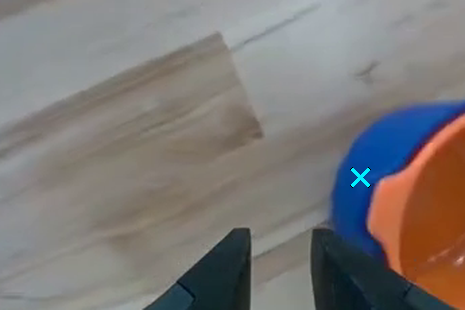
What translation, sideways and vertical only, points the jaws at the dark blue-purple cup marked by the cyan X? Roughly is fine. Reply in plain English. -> You'd go 27 mm right and 5 mm up.
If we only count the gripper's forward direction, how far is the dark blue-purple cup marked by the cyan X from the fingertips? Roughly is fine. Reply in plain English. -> About 39 mm.
